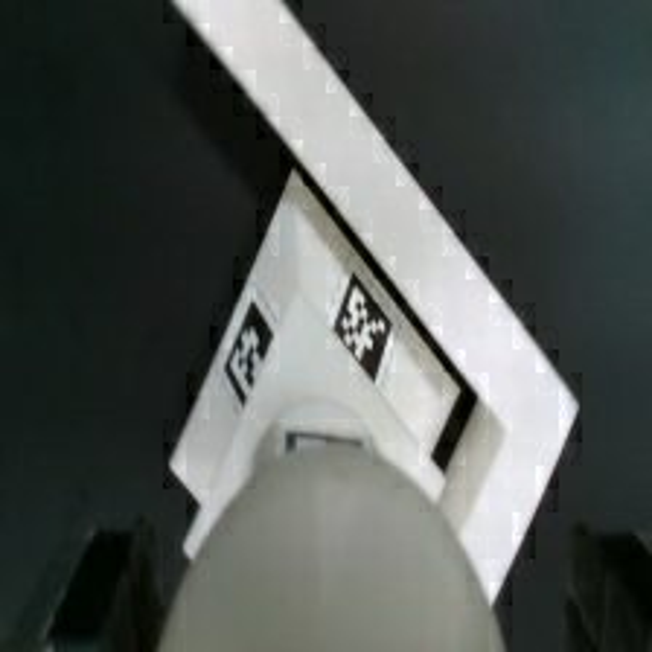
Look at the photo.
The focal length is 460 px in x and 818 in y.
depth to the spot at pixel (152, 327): 19.1 cm.
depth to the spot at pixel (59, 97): 18.3 cm.
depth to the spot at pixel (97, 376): 19.2 cm.
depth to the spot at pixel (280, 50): 15.5 cm.
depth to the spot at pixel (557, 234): 19.4 cm.
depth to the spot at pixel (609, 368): 19.9 cm.
